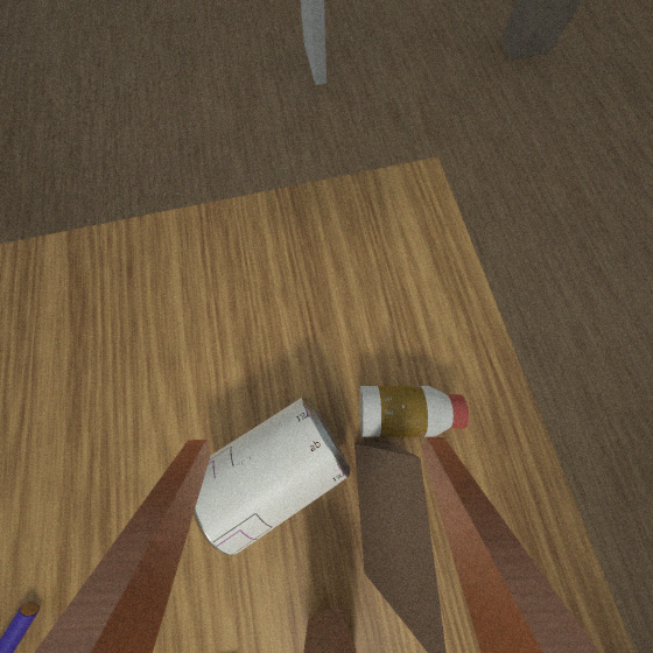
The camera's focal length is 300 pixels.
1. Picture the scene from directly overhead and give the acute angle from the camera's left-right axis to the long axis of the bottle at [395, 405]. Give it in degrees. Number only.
0
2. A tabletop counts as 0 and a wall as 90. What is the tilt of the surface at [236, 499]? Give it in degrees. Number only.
3
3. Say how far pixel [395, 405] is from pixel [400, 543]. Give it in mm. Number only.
95
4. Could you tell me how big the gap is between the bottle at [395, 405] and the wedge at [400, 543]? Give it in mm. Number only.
6
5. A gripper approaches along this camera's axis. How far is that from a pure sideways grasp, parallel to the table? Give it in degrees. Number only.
74
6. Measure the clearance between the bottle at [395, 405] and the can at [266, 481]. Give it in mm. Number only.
22
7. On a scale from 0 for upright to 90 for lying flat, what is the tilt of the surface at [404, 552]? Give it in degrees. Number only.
17
